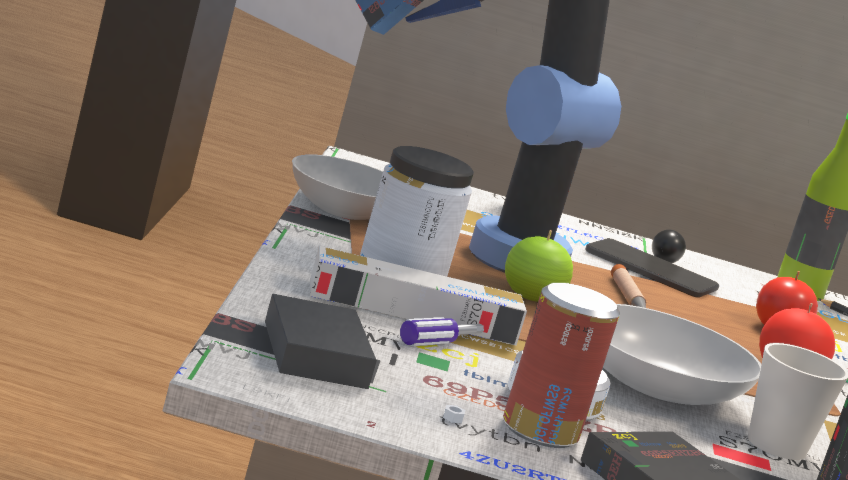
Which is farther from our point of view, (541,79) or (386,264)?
(541,79)

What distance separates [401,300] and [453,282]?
0.197ft

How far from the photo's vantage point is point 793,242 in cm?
218.7

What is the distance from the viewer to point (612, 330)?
1.494 meters

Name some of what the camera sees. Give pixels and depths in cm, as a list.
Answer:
- cup (793, 399): 161.6 cm
- bowl (339, 178): 204.4 cm

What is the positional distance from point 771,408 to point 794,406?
2.1 centimetres

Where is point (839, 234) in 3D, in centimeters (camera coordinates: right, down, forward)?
(48.5, -0.6, 216.7)

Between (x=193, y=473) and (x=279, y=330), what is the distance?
1242 millimetres

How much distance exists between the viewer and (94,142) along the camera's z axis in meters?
3.627

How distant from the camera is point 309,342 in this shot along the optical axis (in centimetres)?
150.8

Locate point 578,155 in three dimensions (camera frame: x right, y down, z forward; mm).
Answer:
(162, -88, 1941)

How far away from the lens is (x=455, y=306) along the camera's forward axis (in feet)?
5.611

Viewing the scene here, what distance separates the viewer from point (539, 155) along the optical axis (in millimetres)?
1927

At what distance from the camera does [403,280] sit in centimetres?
170.1

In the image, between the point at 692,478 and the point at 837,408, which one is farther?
the point at 837,408

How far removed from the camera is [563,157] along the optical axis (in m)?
1.926

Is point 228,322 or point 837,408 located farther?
point 837,408

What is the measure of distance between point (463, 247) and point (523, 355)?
1.600 feet
